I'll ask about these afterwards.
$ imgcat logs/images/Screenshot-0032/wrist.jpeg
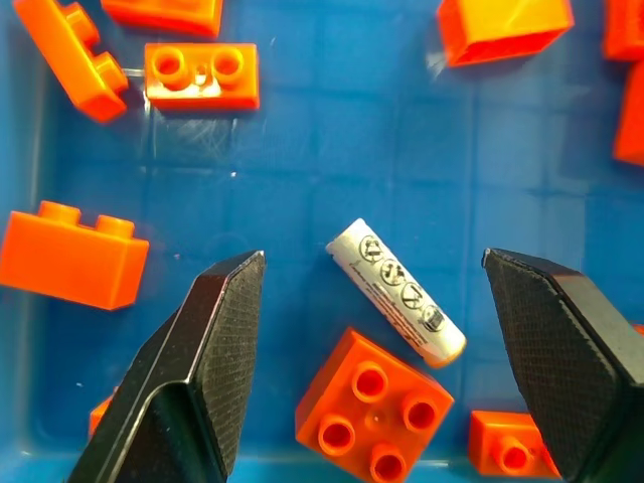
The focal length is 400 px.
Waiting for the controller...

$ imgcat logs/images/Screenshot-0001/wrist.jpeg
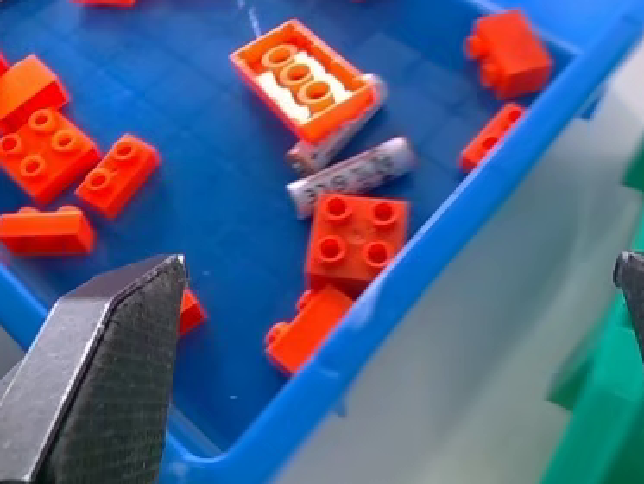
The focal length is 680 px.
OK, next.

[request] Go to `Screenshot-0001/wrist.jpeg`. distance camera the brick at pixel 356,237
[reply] approx. 22.3 centimeters
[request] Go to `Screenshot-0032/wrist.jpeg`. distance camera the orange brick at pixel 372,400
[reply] approx. 11.2 centimeters
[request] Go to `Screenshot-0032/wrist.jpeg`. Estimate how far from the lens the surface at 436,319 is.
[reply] approx. 12.1 centimeters
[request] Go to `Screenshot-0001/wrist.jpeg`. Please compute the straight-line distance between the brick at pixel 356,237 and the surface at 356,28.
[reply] approx. 10.3 centimeters
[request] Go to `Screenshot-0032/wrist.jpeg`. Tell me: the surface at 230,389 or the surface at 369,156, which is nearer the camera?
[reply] the surface at 230,389
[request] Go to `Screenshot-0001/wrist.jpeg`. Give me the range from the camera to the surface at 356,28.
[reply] approx. 28.0 centimeters
